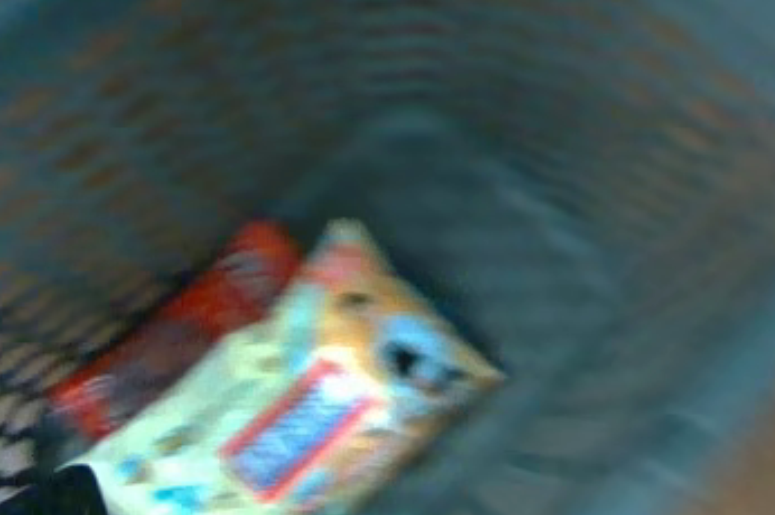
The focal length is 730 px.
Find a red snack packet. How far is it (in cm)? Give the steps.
Location: (117, 386)
Edges: (72, 425), (291, 240)
Apparent size = √((291 − 72)² + (425 − 240)²) = 287 px
Real size ≈ 17.2 cm
Distance from the camera = focal length × real size ÷ apparent size = 730 × 17.2 ÷ 287 = 43.7 cm
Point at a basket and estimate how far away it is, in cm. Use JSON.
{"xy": [426, 39], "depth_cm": 46.1}
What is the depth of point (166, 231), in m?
0.432
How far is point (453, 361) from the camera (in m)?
0.450
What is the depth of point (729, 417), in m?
0.219
